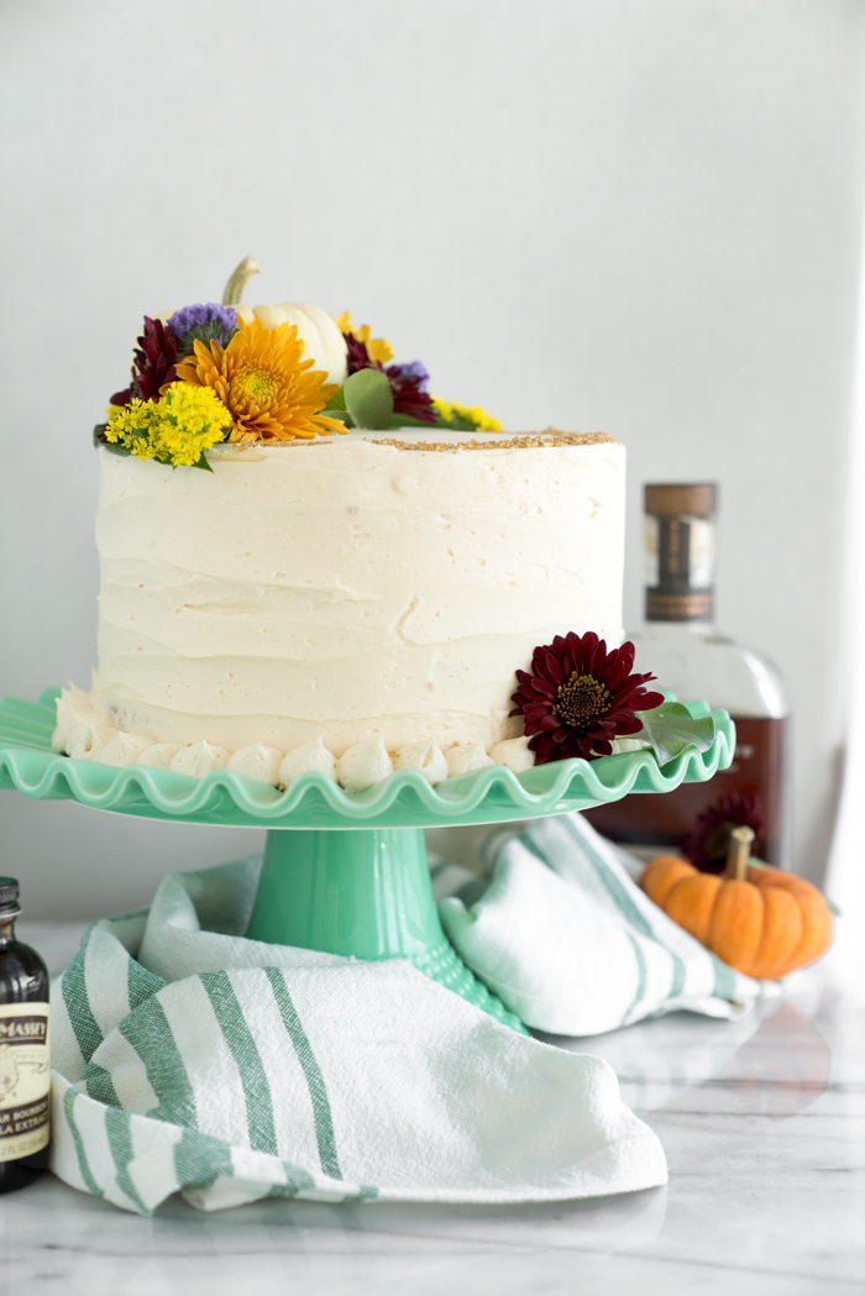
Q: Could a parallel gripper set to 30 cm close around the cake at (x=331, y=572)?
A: yes
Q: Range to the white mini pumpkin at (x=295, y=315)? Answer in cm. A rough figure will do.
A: 75
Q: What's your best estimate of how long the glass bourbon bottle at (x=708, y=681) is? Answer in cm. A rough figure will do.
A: 19
